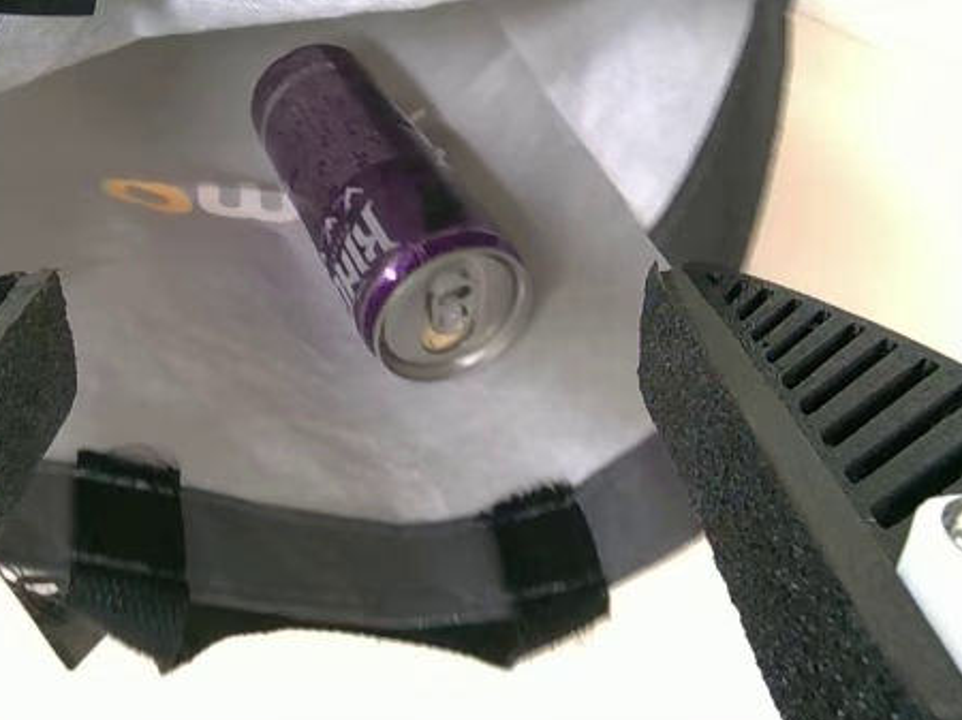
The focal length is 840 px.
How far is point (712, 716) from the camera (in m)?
0.284
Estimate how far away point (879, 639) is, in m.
0.057
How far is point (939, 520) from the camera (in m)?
0.063
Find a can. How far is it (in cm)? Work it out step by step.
Location: (430, 280)
Opposite edges: (315, 244), (450, 174)
Apparent size = √((450 - 315)² + (244 - 174)²) = 152 px
Real size ≈ 5.0 cm
Depth = focal length · real size / apparent size = 840 · 5.0 / 152 = 27.6 cm
